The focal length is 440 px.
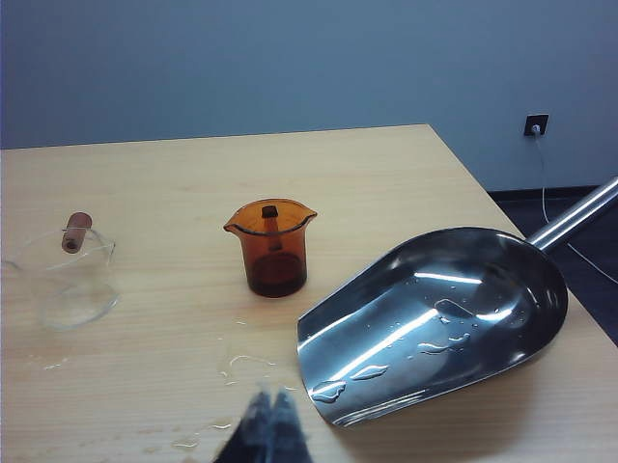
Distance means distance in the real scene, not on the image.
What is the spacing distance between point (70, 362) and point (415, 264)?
0.823ft

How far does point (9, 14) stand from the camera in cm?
150.1

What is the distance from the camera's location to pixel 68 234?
0.36 m

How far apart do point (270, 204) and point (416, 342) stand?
160 millimetres

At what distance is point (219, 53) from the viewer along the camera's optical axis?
5.207 ft

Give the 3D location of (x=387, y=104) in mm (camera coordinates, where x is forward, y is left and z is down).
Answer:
(1728, -287, -494)

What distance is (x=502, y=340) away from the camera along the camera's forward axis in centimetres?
27.8

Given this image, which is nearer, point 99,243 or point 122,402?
point 122,402

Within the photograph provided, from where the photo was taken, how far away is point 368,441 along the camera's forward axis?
239 millimetres

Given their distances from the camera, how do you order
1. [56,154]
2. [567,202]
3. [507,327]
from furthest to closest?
[567,202] → [56,154] → [507,327]

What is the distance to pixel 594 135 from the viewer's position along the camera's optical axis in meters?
1.88

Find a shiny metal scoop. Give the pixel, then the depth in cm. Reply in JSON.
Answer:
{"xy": [435, 323], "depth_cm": 30.1}

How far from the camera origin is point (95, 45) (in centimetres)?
156.1

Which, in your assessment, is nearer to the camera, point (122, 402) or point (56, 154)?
point (122, 402)

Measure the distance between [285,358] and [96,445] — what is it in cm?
11.8

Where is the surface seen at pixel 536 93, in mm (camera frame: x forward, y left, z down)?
(1763, -885, -548)

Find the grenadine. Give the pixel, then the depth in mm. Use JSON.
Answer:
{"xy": [277, 280], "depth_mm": 341}

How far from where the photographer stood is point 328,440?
0.789 feet

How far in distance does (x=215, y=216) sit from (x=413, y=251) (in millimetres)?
233
